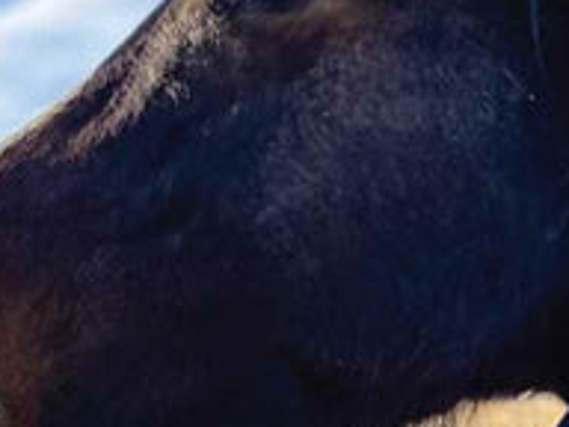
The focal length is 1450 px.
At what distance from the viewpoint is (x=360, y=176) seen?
2571 millimetres

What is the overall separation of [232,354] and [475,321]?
0.44 meters

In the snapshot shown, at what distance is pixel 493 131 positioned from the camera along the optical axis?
99.9 inches

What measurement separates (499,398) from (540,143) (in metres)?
0.49

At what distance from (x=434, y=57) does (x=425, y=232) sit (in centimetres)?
31

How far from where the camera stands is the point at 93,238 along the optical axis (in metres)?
2.61

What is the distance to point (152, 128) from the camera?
262 cm

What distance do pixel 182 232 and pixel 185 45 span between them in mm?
340

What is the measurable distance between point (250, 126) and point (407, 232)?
1.11 ft

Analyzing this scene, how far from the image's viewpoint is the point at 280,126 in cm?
258

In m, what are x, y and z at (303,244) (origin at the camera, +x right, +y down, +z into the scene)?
(0.03, 0.06, 2.59)

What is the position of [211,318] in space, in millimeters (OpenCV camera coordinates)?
(-132, 190, 2629)

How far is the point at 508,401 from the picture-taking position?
9.06 ft

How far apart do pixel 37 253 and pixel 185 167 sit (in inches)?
12.1

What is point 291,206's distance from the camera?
258 cm

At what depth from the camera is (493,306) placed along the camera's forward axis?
2.55 m

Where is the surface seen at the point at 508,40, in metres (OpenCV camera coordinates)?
(0.40, -0.31, 2.58)

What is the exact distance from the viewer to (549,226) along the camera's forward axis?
2490 millimetres
